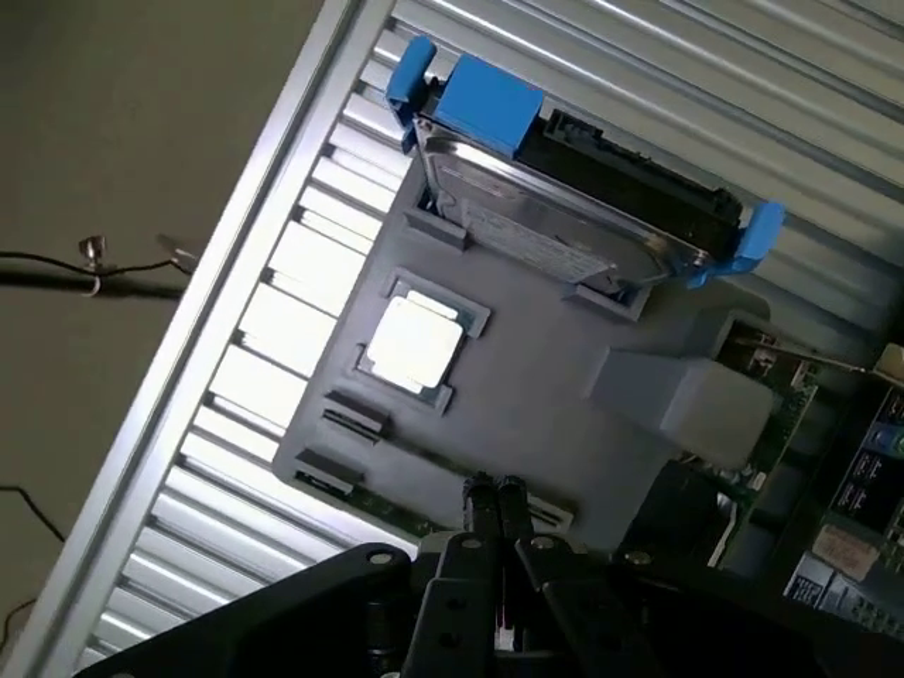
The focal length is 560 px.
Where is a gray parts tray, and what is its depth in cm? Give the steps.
Position in the image: (510, 408)
Edge pixels: (342, 318), (677, 450)
Apparent size = √((677 - 342)² + (450 - 318)²) = 360 px
Physical size ≈ 19.9 cm
Distance = focal length · physical size / apparent size = 560 · 19.9 / 360 = 31.0 cm
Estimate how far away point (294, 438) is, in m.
0.314
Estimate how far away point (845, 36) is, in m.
0.307
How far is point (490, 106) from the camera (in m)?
0.154
